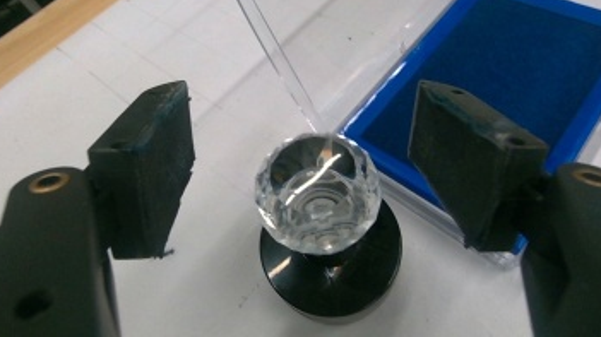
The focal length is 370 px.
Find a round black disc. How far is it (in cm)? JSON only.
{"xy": [331, 286], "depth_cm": 12.8}
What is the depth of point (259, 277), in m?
0.155
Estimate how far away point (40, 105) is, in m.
0.241
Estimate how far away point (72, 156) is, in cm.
21.2
